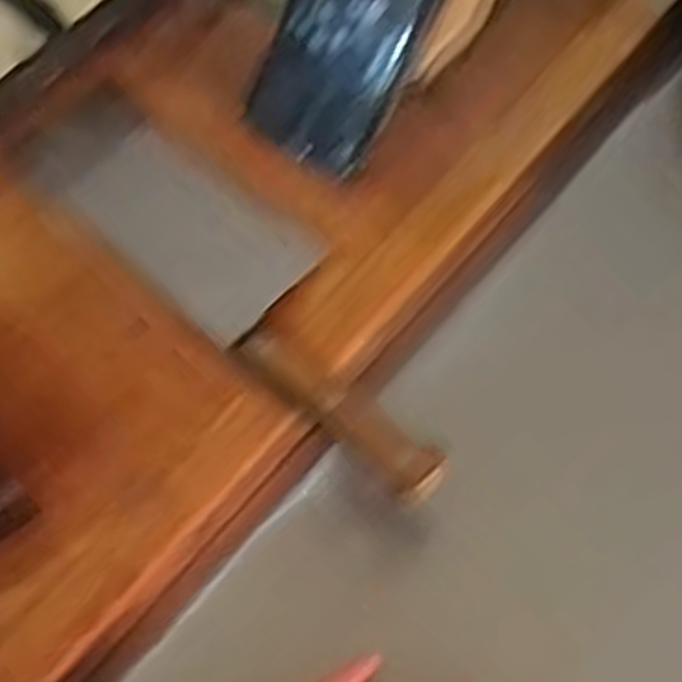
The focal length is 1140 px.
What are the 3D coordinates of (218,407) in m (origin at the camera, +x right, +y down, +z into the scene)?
(-0.059, 0.032, 0.552)

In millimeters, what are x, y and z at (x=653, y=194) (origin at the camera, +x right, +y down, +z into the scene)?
(195, -91, 712)

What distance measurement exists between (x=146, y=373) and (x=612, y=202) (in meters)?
0.32

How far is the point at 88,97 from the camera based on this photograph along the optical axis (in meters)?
0.65

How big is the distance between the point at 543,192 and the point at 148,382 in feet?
0.80

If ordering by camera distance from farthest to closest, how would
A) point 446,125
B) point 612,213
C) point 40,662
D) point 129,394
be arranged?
point 612,213 > point 446,125 > point 129,394 > point 40,662

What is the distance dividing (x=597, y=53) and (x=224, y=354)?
10.90 inches

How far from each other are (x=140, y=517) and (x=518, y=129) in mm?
288

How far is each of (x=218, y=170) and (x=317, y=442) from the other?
0.517ft

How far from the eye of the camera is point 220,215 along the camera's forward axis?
605 mm

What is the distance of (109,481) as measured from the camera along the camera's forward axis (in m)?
0.54

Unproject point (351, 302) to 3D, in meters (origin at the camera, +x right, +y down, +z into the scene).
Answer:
(0.005, -0.019, 0.577)

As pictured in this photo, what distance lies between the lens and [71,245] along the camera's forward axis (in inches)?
23.94

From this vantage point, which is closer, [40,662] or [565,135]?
[40,662]

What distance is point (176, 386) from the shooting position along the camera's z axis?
560 mm

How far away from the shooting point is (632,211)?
71.2cm

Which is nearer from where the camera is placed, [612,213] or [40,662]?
[40,662]

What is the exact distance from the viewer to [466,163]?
0.61 m

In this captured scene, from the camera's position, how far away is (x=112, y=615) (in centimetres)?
51.3

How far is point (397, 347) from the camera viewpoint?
0.61 m

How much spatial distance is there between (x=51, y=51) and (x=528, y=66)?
26.1 cm

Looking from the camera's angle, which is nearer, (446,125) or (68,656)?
(68,656)

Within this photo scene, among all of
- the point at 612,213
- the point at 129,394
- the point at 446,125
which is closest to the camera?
the point at 129,394
